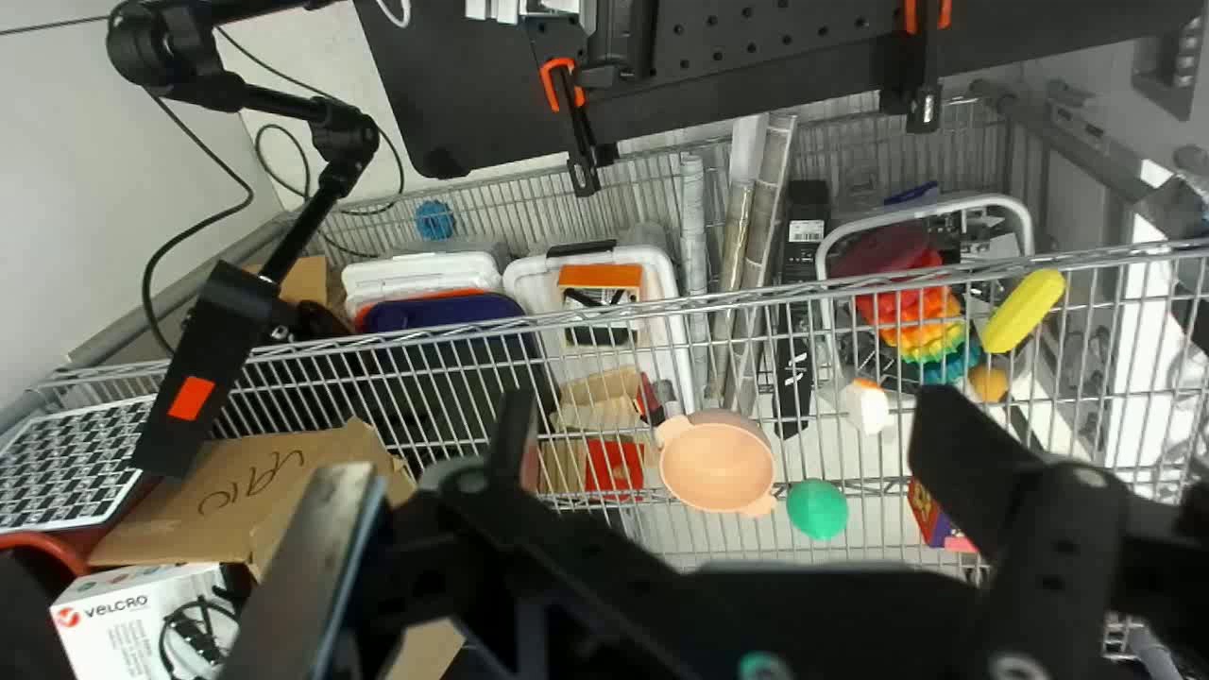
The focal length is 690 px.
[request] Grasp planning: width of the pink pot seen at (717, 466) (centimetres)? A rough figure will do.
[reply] It's about 12 centimetres across.
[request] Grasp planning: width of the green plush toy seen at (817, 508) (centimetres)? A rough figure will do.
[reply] It's about 6 centimetres across.
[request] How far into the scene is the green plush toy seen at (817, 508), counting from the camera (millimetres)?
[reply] 752 millimetres.
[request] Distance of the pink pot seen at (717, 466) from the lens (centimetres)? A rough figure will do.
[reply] I'd say 72 centimetres.
